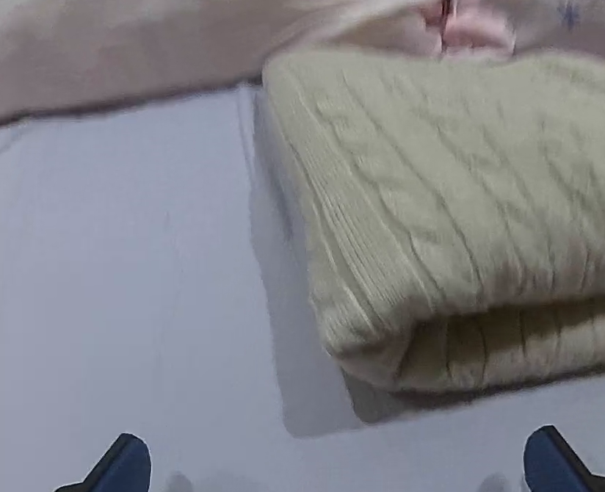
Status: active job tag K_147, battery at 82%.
What's the depth of the lilac bed sheet located at (31, 283) in this frame?
17.3 centimeters
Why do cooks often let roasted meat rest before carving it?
Resting helps the meat hold on to more of its juices when it's cut.
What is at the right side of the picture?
It's a folded, cream-coloured knitted item with a cable pattern.
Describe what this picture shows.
A folded cream cable-knit item lies on a pale, smooth surface, with pinkish fabric behind it and two dark gripper tips at the bottom edge.
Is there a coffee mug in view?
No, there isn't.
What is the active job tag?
K_147
